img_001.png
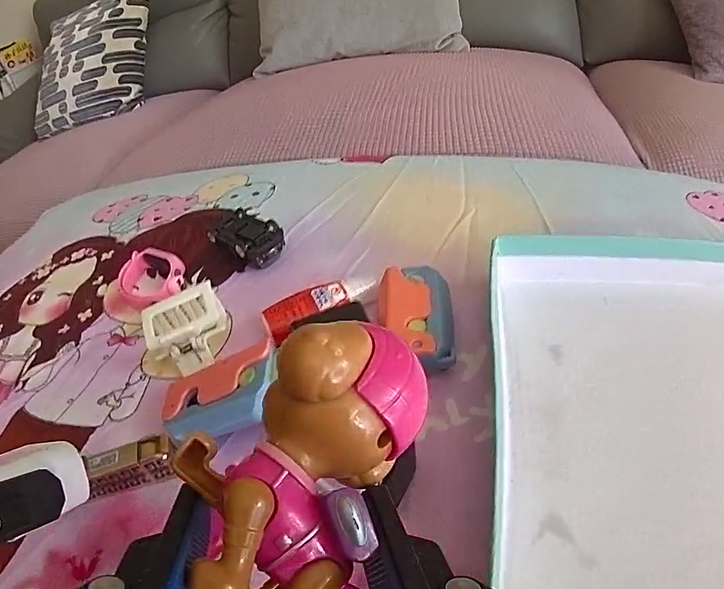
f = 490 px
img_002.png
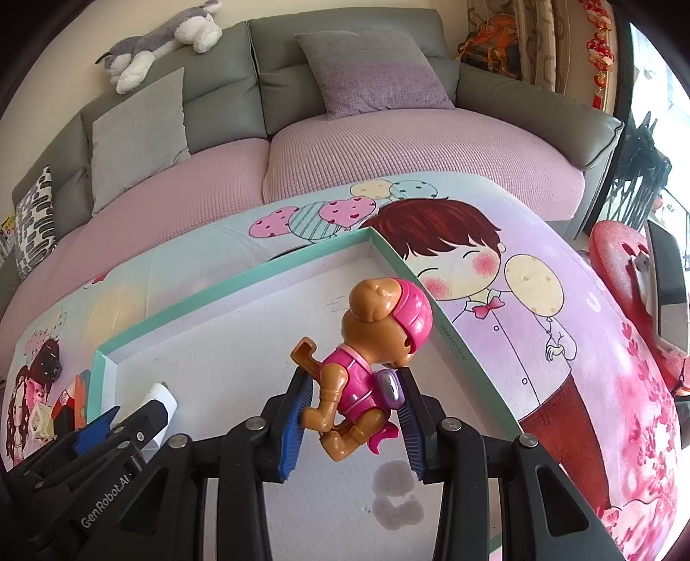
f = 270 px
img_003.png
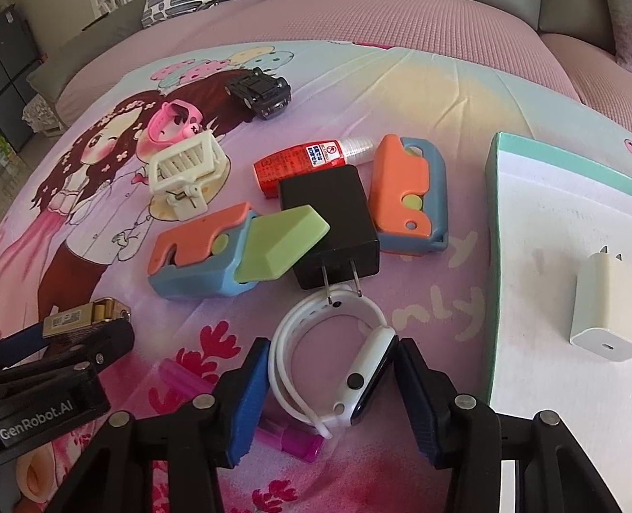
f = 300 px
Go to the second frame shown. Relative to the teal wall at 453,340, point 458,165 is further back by 23 cm.
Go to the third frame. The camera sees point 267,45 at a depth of 31 cm.
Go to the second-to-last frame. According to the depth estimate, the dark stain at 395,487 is 12 cm from the camera.
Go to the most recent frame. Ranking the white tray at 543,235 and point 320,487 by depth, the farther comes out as the white tray at 543,235.
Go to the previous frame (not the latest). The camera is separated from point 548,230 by 23 cm.
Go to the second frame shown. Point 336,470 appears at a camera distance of 13 cm.
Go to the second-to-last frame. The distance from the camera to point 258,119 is 67 cm.
